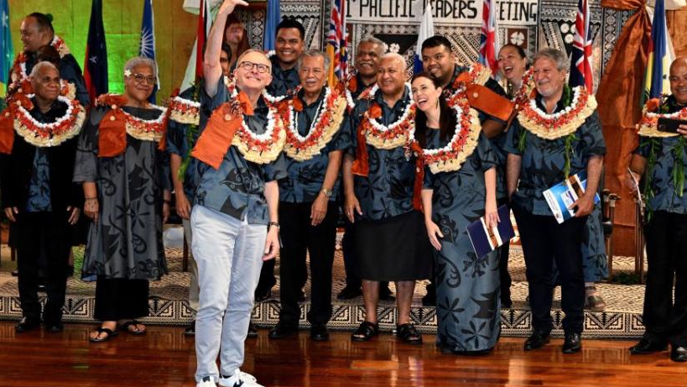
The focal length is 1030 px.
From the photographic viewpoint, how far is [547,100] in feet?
17.0

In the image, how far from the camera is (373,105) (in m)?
5.29

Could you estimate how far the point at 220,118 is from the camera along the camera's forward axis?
4190 millimetres

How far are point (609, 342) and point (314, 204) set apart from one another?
5.87 ft

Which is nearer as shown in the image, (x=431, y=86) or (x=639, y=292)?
(x=431, y=86)

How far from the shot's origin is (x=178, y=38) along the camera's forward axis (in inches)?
342

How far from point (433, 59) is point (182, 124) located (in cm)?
136

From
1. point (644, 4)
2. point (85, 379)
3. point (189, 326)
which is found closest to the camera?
point (85, 379)

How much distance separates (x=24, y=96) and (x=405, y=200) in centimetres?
214

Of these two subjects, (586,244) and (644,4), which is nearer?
(586,244)

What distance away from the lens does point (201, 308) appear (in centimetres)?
420

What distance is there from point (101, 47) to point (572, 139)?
460cm

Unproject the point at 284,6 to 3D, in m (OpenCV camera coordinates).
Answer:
(-0.48, -1.54, 8.47)

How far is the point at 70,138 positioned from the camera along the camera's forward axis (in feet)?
18.3

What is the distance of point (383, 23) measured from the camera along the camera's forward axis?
833 cm

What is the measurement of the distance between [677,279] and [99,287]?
3014mm

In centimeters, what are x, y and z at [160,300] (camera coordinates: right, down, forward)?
(-105, 61, 592)

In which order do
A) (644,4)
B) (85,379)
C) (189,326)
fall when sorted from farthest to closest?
1. (644,4)
2. (189,326)
3. (85,379)

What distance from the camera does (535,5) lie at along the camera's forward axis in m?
8.33

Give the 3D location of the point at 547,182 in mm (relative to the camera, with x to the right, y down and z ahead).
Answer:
(1023, -55, 5140)

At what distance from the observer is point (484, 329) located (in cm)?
517

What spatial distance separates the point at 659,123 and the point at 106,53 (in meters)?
5.03
